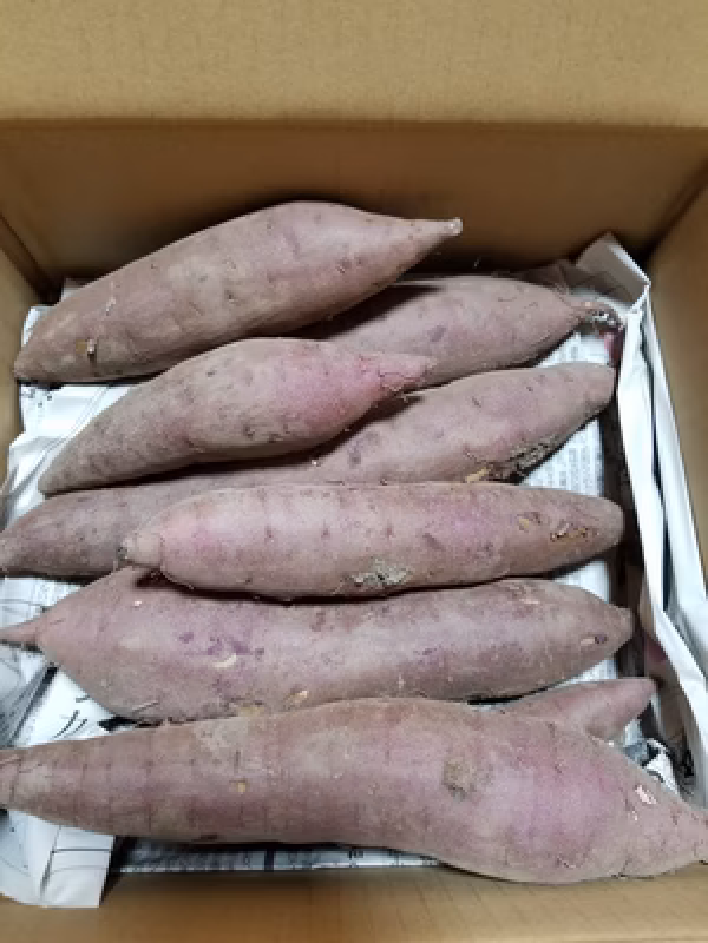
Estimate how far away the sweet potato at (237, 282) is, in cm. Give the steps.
Edge pixels: (13, 365), (460, 221)
Actual size ≈ 20.7 cm
Size in the image = √((460 - 13)² + (365 - 221)²) = 470 px
Focal length ≈ 710 px
Distance from the camera = focal length · actual size / size in the image = 710 · 20.7 / 470 = 31.3 cm
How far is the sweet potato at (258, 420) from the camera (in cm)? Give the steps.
Edge pixels: (78, 433), (428, 371)
Actual size ≈ 14.2 cm
Size in the image = √((428 - 78)² + (433 - 371)²) = 355 px
Distance from the camera = focal length · actual size / size in the image = 710 · 14.2 / 355 = 28.4 cm
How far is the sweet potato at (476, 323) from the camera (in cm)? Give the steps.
Edge pixels: (310, 337), (602, 305)
Actual size ≈ 13.3 cm
Size in the image = √((602 - 310)² + (337 - 305)²) = 294 px
Distance from the camera = focal length · actual size / size in the image = 710 · 13.3 / 294 = 32.1 cm
